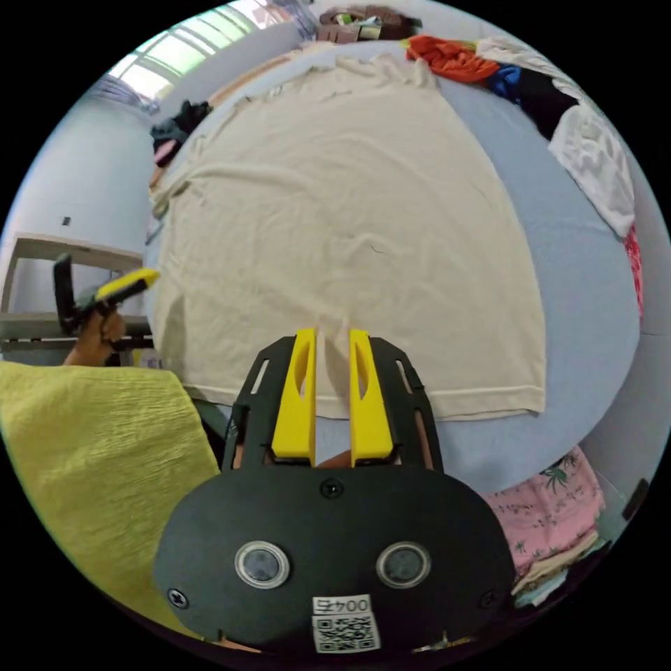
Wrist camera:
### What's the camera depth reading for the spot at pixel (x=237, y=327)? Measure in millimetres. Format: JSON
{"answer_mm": 279}

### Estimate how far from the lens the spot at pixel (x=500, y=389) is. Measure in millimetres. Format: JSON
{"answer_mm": 181}

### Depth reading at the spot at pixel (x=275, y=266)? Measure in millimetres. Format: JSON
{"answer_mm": 255}

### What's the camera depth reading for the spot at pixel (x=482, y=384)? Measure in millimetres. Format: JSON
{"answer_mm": 188}

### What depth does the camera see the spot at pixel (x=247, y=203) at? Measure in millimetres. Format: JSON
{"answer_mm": 271}

